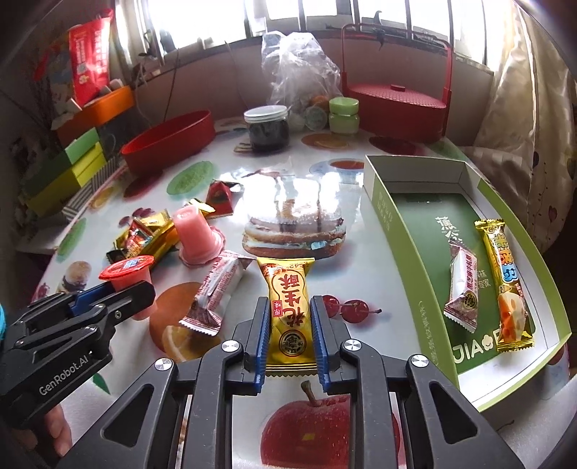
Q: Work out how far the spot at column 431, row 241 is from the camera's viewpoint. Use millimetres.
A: 172
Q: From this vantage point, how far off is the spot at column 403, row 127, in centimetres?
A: 30.9
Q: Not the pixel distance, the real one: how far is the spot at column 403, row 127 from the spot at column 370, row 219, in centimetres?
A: 24.5
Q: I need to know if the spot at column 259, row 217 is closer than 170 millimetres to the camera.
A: nope
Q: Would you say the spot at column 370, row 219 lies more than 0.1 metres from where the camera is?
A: yep
